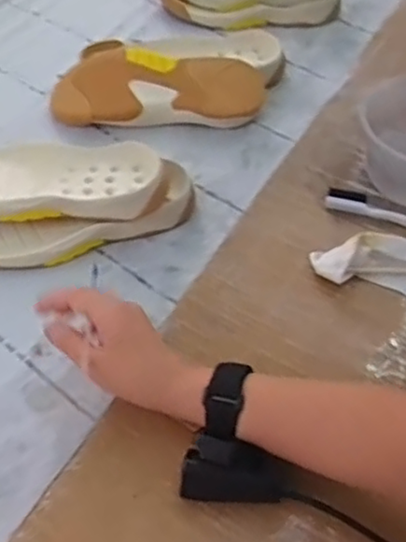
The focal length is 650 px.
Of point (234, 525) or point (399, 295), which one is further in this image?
point (399, 295)

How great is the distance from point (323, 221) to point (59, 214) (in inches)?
10.12

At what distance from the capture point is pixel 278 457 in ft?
1.501

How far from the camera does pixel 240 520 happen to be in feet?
1.532

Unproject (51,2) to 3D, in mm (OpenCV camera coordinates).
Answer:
(-223, -396, 939)

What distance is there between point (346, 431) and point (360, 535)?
91mm

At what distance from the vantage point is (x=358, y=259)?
0.587 m

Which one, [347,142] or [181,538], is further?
[347,142]

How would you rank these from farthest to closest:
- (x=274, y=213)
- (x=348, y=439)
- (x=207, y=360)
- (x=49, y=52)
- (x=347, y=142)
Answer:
(x=49, y=52)
(x=347, y=142)
(x=274, y=213)
(x=207, y=360)
(x=348, y=439)

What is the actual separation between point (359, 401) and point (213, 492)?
12.6 cm

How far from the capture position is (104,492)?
0.480 meters

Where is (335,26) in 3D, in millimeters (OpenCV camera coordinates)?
(186, -343, 903)

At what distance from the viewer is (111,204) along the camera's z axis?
632 mm

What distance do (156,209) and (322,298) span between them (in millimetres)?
190

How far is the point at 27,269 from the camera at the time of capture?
0.637 meters

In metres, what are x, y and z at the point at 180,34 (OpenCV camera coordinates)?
(-0.032, -0.334, 0.905)

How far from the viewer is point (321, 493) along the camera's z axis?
0.464m

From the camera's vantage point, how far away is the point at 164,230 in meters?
0.674

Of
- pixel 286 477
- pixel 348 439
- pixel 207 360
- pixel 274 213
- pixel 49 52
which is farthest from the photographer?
pixel 49 52

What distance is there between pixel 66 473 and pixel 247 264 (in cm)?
23.7

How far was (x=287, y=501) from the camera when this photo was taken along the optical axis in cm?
46.7

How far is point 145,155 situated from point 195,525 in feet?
1.145
